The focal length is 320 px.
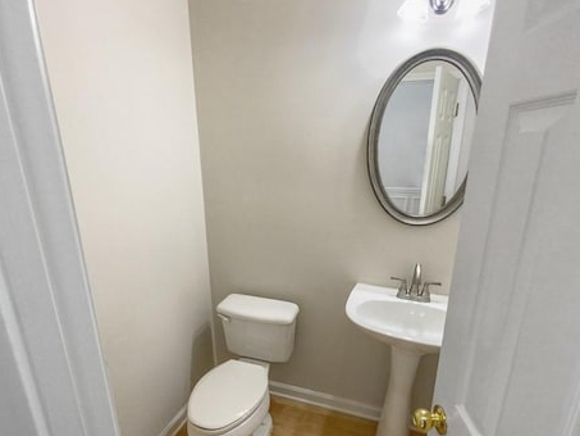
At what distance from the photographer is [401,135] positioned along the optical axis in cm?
144

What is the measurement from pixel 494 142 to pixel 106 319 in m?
1.34

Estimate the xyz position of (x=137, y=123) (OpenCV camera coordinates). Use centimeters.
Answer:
(-60, -36, 134)

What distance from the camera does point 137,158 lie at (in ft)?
4.40

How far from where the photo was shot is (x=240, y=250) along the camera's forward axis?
1777 millimetres

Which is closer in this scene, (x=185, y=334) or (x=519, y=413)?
(x=519, y=413)

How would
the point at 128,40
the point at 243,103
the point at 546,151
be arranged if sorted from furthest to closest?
the point at 243,103 > the point at 128,40 > the point at 546,151

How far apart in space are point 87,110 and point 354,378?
1.71 m

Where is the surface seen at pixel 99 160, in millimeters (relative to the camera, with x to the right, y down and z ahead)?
(-670, -190, 1176)

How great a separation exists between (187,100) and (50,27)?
2.11 feet

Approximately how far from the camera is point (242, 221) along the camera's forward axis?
68.3 inches

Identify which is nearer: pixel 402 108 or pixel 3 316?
pixel 3 316

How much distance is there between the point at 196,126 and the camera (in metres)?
1.69

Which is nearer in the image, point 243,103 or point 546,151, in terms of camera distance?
point 546,151

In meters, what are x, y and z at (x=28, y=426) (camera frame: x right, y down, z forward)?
(-0.34, 0.28, 0.40)

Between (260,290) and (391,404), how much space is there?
0.87 meters

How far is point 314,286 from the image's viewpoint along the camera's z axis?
1.68m

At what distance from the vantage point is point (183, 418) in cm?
170

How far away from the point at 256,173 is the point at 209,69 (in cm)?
52

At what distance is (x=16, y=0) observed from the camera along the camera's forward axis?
1.11ft

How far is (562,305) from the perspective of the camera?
14.3 inches

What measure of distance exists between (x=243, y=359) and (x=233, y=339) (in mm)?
151

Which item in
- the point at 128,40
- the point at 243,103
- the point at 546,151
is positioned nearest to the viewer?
the point at 546,151
